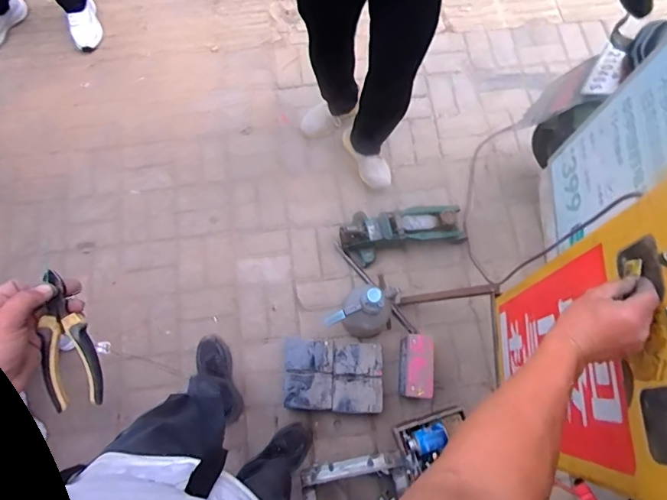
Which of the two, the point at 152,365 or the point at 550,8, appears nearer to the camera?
the point at 152,365

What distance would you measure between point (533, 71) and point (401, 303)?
1089 millimetres

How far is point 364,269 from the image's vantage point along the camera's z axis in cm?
146.7

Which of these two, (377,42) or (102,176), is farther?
(102,176)

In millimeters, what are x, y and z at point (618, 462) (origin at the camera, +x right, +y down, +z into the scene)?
(379, 283, 574)

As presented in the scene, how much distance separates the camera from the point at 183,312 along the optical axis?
1420 millimetres

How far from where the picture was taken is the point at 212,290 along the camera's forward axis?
56.68 inches

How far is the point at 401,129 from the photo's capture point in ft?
5.25

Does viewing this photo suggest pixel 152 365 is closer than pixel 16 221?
Yes

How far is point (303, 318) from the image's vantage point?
1431mm

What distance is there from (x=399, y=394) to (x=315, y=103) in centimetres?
109.9

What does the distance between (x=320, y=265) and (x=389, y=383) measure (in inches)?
17.35

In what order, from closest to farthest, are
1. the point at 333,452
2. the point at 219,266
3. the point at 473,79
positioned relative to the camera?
the point at 333,452
the point at 219,266
the point at 473,79

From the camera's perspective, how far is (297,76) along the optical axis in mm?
1689

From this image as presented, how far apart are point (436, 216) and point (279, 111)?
74.8 centimetres

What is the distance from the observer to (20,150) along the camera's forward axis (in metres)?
1.60

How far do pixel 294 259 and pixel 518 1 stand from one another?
56.00 inches

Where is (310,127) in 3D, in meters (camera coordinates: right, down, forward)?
(-0.091, -0.480, 1.686)

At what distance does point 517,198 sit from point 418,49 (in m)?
0.75

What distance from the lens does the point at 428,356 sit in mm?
1230

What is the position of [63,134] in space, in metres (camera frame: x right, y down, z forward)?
(-1.014, -0.435, 1.616)

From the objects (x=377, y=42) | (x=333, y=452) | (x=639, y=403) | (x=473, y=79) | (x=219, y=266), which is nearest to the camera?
(x=639, y=403)

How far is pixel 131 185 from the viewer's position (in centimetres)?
155.1
